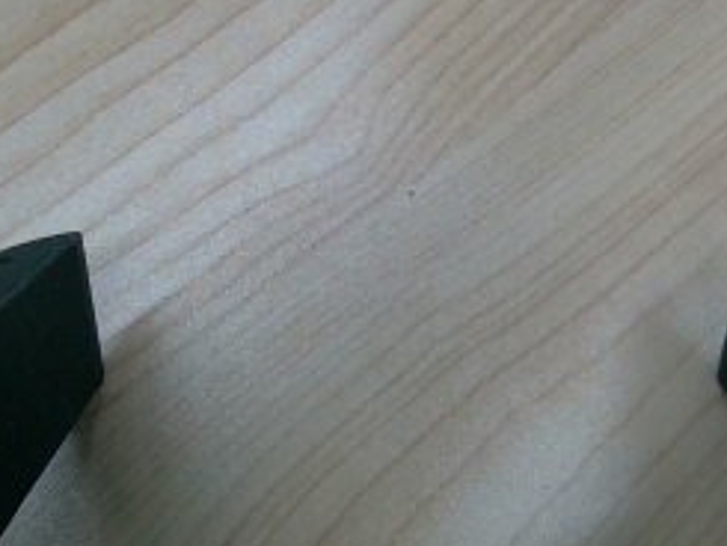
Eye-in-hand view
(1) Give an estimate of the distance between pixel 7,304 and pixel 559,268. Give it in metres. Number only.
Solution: 0.076
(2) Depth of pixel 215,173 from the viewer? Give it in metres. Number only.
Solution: 0.106
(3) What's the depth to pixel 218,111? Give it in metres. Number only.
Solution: 0.111
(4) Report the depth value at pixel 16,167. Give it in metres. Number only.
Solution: 0.106
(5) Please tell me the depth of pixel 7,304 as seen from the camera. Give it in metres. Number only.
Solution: 0.064
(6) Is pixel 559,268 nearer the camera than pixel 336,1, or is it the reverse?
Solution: pixel 559,268
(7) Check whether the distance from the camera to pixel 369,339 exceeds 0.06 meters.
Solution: Yes.
